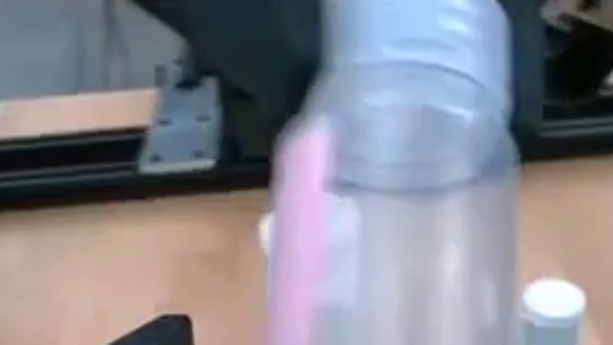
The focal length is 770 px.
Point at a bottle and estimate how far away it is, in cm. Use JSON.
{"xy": [395, 310], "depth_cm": 9.2}
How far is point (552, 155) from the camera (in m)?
0.549
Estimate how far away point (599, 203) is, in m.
0.505
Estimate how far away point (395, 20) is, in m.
0.105
